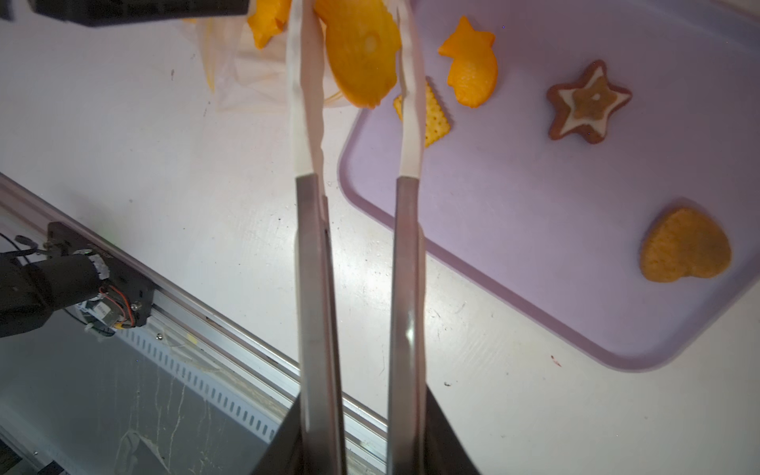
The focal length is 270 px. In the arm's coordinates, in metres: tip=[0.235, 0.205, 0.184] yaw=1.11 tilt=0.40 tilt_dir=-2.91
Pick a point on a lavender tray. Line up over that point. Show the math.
Lavender tray: pixel (539, 211)
Spot straight below the gripper: (417, 263)
Error right in the image ~ 0.103 m
Error up in the image ~ 0.050 m
Image right, in the arm's axes = (cos(yaw), sin(yaw)) = (cos(1.11), sin(1.11)) = (0.445, 0.896)
Image up, in the arm's axes = (-sin(yaw), cos(yaw)) = (-0.896, 0.445)
Move = error right * image right + error up * image up = 0.103 * (0.445, 0.896) + 0.050 * (-0.896, 0.445) = (0.001, 0.115) m
Goal = tip + move = (0.235, 0.205) + (0.001, 0.115) = (0.236, 0.320) m
Distance to move = sqrt(0.001**2 + 0.115**2) = 0.115 m
Lined up before moving (within 0.02 m)? 0.115 >= 0.02, so no
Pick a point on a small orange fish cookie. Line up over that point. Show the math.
Small orange fish cookie: pixel (473, 73)
Spot straight below the gripper: (417, 263)
Error right in the image ~ 0.041 m
Error up in the image ~ 0.151 m
Image right, in the arm's axes = (cos(yaw), sin(yaw)) = (cos(1.11), sin(1.11)) = (0.445, 0.896)
Image up, in the arm's axes = (-sin(yaw), cos(yaw)) = (-0.896, 0.445)
Move = error right * image right + error up * image up = 0.041 * (0.445, 0.896) + 0.151 * (-0.896, 0.445) = (-0.117, 0.104) m
Goal = tip + move = (0.235, 0.205) + (-0.117, 0.104) = (0.118, 0.309) m
Distance to move = sqrt((-0.117)**2 + 0.104**2) = 0.157 m
Lined up before moving (within 0.02 m)? 0.157 >= 0.02, so no
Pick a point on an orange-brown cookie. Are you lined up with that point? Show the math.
Orange-brown cookie: pixel (584, 101)
Spot straight below the gripper: (417, 263)
Error right in the image ~ 0.118 m
Error up in the image ~ 0.126 m
Image right, in the arm's axes = (cos(yaw), sin(yaw)) = (cos(1.11), sin(1.11)) = (0.445, 0.896)
Image up, in the arm's axes = (-sin(yaw), cos(yaw)) = (-0.896, 0.445)
Move = error right * image right + error up * image up = 0.118 * (0.445, 0.896) + 0.126 * (-0.896, 0.445) = (-0.060, 0.162) m
Goal = tip + move = (0.235, 0.205) + (-0.060, 0.162) = (0.175, 0.367) m
Distance to move = sqrt((-0.060)**2 + 0.162**2) = 0.173 m
Lined up (within 0.02 m)? 0.173 >= 0.02, so no
